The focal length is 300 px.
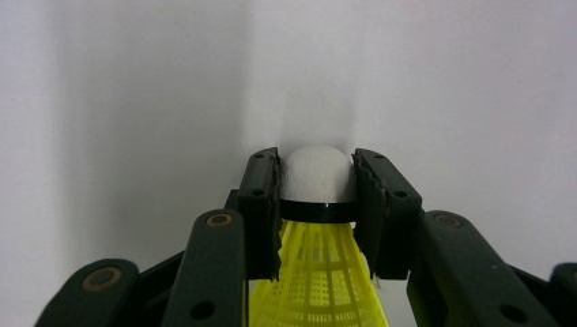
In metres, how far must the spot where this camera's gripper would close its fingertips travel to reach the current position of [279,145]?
0.02

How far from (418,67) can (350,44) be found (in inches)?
1.09

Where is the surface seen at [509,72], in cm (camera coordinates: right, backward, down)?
(8.7, -11.4, -3.5)

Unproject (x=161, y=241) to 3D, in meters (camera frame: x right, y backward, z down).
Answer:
(-0.052, -0.122, 0.033)

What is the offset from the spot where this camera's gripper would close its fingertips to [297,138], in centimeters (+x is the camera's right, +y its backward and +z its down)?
(-0.7, -0.3, -1.6)

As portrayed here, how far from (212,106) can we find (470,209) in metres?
0.12

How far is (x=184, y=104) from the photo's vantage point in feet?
0.36

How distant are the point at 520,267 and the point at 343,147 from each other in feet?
0.34

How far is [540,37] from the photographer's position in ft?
0.36

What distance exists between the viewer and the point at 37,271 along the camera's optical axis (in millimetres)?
122

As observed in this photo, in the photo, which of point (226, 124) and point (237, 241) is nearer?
point (237, 241)

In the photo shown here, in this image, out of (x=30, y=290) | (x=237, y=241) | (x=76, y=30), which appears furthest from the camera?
(x=30, y=290)

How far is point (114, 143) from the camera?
11.2 cm

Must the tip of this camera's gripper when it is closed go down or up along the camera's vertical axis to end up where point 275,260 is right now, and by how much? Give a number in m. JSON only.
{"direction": "down", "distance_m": 0.019}

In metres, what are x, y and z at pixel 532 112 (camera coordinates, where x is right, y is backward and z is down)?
(0.099, -0.118, -0.020)

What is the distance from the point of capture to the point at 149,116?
0.361 feet

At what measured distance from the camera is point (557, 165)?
0.406 ft

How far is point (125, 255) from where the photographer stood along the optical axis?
12.2cm

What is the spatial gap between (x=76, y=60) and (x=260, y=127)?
69mm

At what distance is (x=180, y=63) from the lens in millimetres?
106

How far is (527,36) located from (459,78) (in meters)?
0.03

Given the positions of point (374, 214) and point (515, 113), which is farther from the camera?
point (515, 113)

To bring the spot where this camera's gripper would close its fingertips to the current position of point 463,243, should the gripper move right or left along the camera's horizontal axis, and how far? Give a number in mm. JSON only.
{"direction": "right", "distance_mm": 27}

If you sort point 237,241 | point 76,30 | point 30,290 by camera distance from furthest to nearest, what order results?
point 30,290, point 76,30, point 237,241

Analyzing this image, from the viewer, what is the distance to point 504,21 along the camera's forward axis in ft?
0.36
